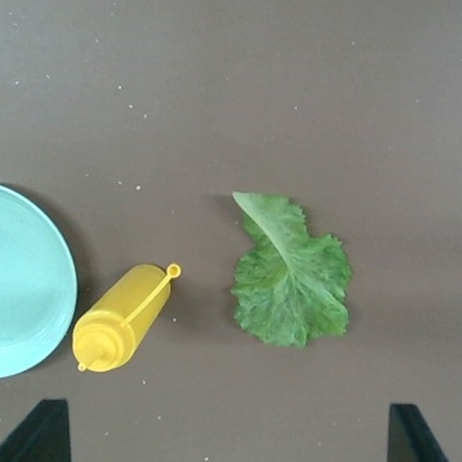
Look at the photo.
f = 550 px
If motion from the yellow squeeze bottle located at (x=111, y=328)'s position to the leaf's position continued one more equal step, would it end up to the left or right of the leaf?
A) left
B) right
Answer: B
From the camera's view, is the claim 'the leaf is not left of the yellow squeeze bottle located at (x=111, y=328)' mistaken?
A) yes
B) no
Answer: B
